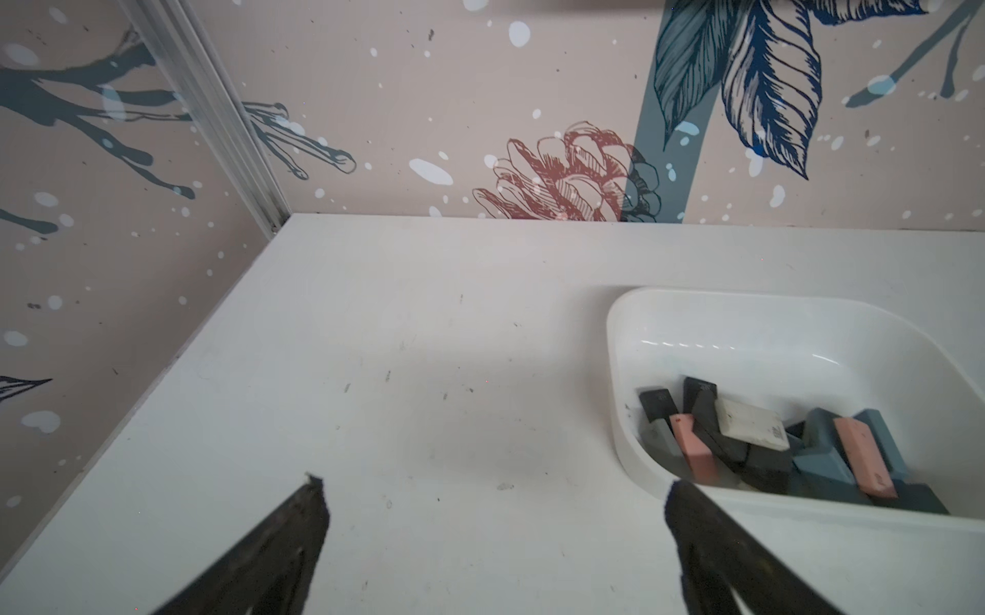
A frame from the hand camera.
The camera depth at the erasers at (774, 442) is 0.244m.
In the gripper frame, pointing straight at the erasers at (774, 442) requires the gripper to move down.
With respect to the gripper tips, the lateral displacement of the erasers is 0.201m right.
